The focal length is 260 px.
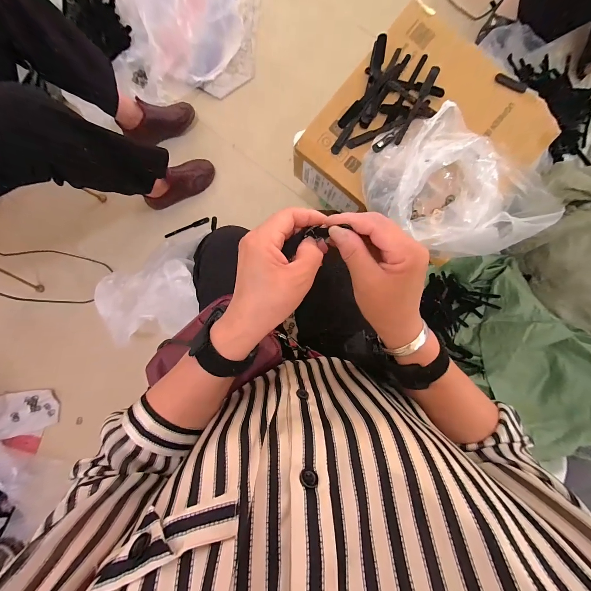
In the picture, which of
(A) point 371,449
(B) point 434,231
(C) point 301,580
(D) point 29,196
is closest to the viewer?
(C) point 301,580

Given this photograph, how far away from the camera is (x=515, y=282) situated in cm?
67.3

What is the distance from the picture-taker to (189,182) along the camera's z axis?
786 millimetres

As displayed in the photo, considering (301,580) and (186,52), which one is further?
(186,52)

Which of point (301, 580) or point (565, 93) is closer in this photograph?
point (301, 580)

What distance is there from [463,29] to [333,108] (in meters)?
0.825

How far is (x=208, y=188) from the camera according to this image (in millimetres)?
838

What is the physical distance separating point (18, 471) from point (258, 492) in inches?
40.09

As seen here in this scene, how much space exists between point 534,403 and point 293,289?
29.00 inches

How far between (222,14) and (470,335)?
3.962ft

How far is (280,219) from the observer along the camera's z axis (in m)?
0.219

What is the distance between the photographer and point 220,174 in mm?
840

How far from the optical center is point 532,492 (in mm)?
197

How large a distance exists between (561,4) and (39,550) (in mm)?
1372

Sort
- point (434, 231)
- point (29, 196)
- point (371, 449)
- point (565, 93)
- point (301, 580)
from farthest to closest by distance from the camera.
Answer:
point (565, 93) → point (29, 196) → point (434, 231) → point (371, 449) → point (301, 580)

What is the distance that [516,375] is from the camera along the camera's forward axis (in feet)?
2.060

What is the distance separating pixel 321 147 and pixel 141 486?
0.557 metres

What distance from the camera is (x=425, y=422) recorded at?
0.246 m

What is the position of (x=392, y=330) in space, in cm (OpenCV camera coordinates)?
(8.7, 3.2, 23.2)

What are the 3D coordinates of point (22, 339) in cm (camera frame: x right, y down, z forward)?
(-90.6, 14.6, 85.7)

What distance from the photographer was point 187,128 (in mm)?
833

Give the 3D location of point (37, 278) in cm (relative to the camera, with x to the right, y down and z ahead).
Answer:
(-77.9, -5.1, 78.1)

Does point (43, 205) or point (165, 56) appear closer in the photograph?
point (43, 205)
